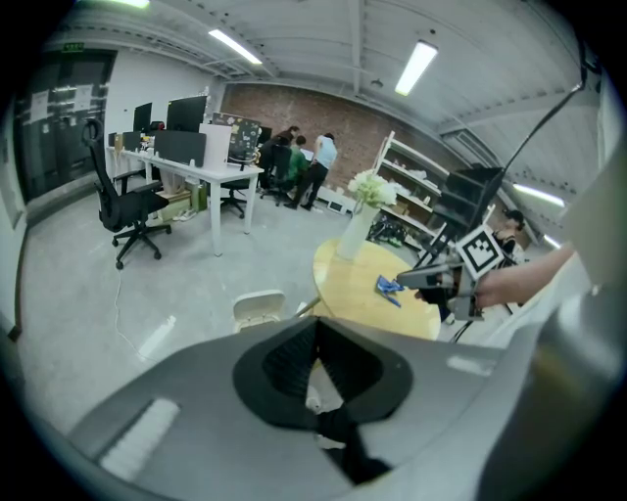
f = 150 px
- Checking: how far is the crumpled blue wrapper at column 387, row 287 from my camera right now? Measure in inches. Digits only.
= 20.1
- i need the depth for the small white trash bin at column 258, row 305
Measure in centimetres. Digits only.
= 49.5
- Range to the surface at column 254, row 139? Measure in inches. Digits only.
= 37.9
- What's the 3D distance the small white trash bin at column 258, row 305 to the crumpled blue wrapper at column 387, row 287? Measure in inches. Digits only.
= 19.0
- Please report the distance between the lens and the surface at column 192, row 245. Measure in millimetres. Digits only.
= 1223
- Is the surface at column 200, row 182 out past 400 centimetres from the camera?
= No
